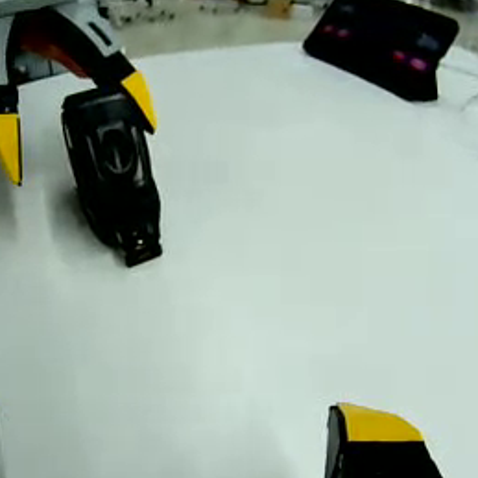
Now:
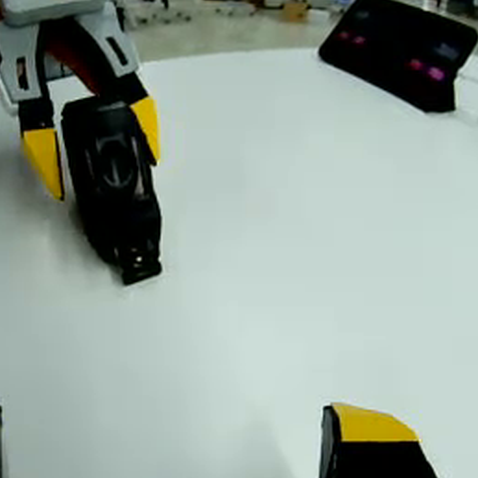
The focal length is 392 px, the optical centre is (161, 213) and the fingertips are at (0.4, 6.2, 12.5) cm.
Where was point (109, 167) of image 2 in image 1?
[111, 154]
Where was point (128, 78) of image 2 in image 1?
[114, 58]
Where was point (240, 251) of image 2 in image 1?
[235, 236]
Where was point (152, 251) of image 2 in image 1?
[153, 234]
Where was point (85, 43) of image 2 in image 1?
[67, 31]
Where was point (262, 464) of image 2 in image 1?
[261, 458]
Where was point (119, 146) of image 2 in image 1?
[119, 134]
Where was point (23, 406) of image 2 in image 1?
[21, 403]
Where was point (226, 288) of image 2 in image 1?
[222, 272]
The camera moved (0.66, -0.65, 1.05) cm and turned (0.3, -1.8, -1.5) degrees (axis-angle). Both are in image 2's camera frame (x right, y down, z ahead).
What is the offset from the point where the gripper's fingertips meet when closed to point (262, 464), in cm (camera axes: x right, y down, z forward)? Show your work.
Match in image 1: (261, 458)
Lens distortion: too large to triangulate
Estimated depth: about 14.1 cm
Right of the camera: about 4.4 cm
Down from the camera: about 10.9 cm
Offset = (right, down, depth) - fingertips = (4.4, 10.9, 14.1) - (0.4, 6.2, 12.5) = (4.0, 4.7, 1.6) cm
Between the fingers? no
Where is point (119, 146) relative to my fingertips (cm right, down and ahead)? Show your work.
Match in image 1: (119, 134)
Lens distortion: too large to triangulate
Estimated depth: about 21.9 cm
Right of the camera = (x - centre x) * depth / focal length = (119 - 161) * 21.9 / 392 = -2.3 cm
Down from the camera = (y - centre y) * depth / focal length = (146 - 213) * 21.9 / 392 = -3.7 cm
Offset = (right, down, depth) - fingertips = (-2.3, -3.7, 21.9) - (0.4, 6.2, 12.5) = (-2.7, -9.9, 9.4) cm
Between the fingers? no
